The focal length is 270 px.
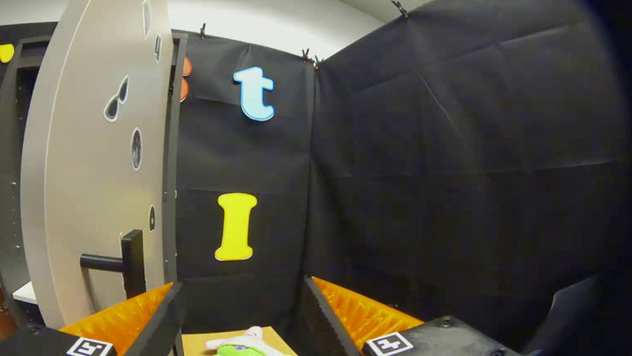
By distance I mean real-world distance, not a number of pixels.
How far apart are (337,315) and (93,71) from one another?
0.218 m

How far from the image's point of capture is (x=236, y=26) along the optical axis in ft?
3.663

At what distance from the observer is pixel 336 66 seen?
121.4 centimetres

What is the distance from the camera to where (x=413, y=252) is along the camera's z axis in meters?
0.854

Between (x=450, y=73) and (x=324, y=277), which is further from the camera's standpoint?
(x=324, y=277)

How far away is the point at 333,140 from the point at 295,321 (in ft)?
3.440

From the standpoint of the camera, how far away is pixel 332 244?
1.149 meters

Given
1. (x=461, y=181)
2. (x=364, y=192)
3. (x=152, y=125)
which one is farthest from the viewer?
(x=364, y=192)

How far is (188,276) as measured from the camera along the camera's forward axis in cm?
88.0

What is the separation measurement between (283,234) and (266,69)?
0.884 m

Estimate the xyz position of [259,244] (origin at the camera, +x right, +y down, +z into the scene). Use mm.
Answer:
(-232, 327, 1101)

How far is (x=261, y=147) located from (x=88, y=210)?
101.1 centimetres

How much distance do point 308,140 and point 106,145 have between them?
1.171 meters

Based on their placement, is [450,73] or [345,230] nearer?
[450,73]

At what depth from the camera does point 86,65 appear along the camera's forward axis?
4.10 inches

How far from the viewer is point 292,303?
123.0 centimetres

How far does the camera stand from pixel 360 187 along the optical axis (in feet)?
3.506

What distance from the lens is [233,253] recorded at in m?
1.019

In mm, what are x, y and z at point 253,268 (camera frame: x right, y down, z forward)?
(-251, 452, 1084)

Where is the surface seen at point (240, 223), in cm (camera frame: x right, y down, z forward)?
(-30.2, 21.5, 104.1)

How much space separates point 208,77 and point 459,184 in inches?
40.91

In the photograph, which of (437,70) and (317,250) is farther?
(317,250)

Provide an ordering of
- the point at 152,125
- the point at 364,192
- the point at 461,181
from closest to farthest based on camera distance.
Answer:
the point at 152,125, the point at 461,181, the point at 364,192
